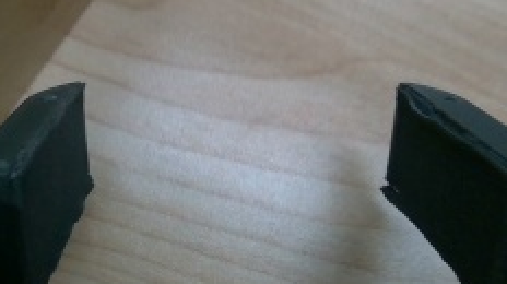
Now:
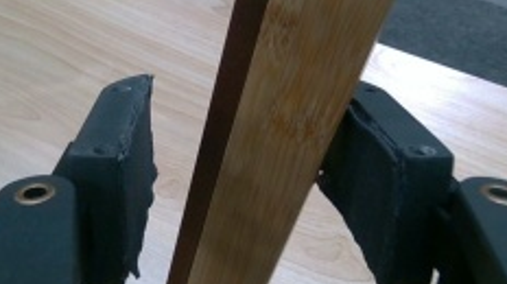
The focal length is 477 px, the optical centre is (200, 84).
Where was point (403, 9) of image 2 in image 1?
out of view
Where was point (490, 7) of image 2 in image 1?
out of view
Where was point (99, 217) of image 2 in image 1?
on the gripper
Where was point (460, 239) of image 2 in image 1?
on the gripper
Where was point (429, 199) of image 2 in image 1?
on the gripper
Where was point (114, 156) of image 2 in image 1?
on the gripper
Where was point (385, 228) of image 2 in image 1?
on the gripper
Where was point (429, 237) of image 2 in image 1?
on the gripper
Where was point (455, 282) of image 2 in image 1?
on the gripper
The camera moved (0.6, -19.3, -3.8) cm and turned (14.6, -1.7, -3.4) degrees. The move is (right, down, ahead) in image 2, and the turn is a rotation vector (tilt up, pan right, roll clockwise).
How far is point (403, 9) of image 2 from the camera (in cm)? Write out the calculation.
Same point in image 1: out of view, so can't triangulate
Depth by eye ≈ 142.2 cm
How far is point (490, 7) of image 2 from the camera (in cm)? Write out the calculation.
Same point in image 1: out of view, so can't triangulate
Depth by eye ≈ 143.6 cm
